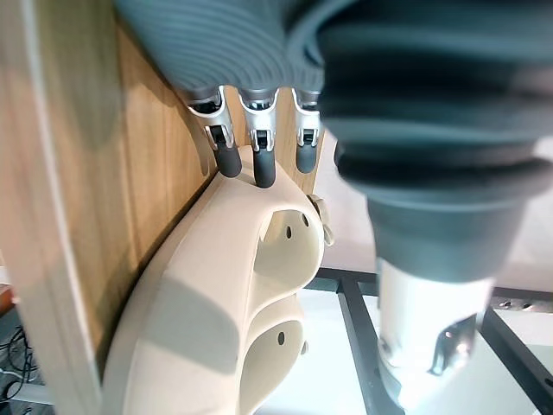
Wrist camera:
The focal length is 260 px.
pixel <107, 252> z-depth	6.1 centimetres
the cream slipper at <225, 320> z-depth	6.7 centimetres
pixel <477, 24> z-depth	3.2 centimetres
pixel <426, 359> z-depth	7.4 centimetres
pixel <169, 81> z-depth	6.3 centimetres
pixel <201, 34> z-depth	4.7 centimetres
